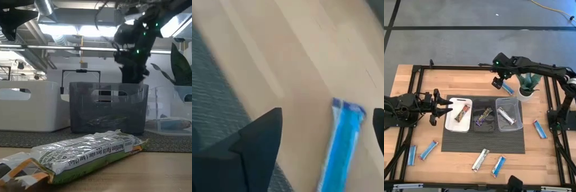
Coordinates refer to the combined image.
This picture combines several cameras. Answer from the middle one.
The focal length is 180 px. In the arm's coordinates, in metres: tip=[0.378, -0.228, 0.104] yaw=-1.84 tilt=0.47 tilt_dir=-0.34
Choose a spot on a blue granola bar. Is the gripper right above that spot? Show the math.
Blue granola bar: at (343, 140)
Going straight down, the gripper lands at: (315, 116)
Gap right in the image ≈ 0.028 m
Gap up in the image ≈ -0.026 m
Image right, in the arm's axes = (cos(yaw), sin(yaw)) = (cos(-1.84), sin(-1.84)) = (-0.266, -0.964)
Image up, in the arm's axes = (-sin(yaw), cos(yaw)) = (0.964, -0.266)
Move = gap right × image right + gap up × image up = 0.028 × (-0.266, -0.964) + (-0.026) × (0.964, -0.266) = (-0.033, -0.020) m
Goal = tip + move = (0.378, -0.228) + (-0.033, -0.020) = (0.345, -0.248) m
Distance to move = √((-0.033)² + (-0.020)²) = 0.039 m
Lined up (within 0.02 m)? 0.039 ≥ 0.02, so no
